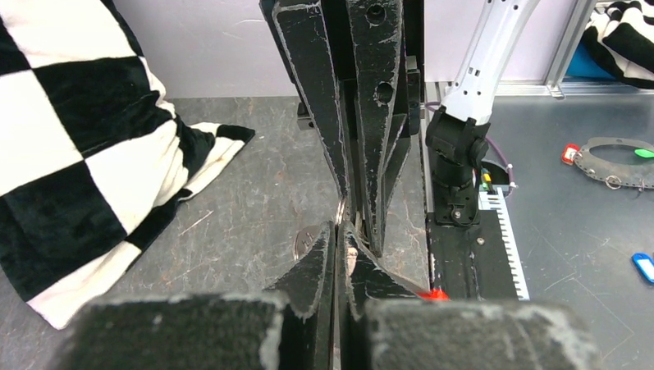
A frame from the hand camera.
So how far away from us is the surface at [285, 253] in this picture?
561 mm
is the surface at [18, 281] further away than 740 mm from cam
no
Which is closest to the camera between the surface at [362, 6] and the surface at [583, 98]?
the surface at [362, 6]
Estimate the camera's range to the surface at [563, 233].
525 mm
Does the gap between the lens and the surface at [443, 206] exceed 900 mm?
no
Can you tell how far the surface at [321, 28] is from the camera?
145 mm
